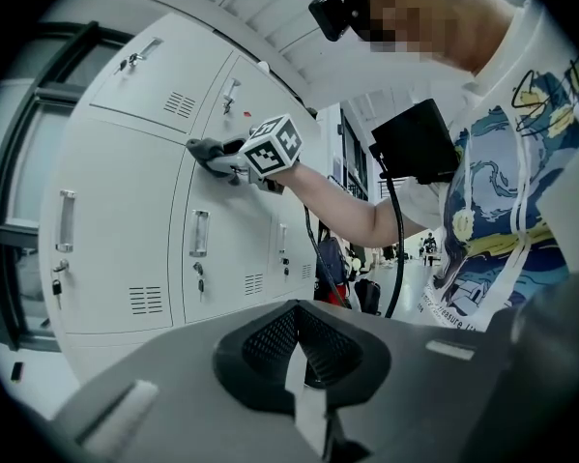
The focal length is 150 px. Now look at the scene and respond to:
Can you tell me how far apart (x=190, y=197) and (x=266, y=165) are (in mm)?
199

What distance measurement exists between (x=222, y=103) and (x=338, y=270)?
1119mm

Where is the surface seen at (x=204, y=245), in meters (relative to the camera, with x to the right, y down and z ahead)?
(-0.205, 0.035, 0.327)

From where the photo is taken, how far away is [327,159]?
5.958 feet

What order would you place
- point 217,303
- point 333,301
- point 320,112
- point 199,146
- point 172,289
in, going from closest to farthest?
point 199,146 < point 172,289 < point 217,303 < point 333,301 < point 320,112

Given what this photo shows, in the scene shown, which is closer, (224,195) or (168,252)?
(168,252)

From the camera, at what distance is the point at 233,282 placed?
384mm

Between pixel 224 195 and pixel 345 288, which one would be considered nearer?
pixel 224 195

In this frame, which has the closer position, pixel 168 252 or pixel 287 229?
pixel 168 252

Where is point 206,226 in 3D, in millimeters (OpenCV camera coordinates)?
(-201, -12, 330)

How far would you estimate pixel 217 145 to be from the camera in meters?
0.265

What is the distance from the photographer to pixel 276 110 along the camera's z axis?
0.484 m

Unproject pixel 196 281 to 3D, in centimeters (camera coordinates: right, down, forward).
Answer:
(-22.2, 12.0, 31.0)

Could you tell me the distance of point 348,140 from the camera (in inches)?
141.38

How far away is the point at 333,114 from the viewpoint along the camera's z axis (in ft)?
6.716

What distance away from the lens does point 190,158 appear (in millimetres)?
289

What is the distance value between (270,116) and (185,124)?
317mm

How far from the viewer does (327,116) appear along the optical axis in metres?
1.865

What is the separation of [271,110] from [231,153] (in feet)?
1.083

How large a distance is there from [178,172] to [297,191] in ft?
0.891

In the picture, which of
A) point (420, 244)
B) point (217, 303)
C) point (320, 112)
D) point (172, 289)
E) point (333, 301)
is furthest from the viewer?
point (420, 244)

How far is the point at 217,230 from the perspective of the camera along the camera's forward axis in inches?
13.89

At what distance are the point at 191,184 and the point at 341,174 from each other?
2.222m
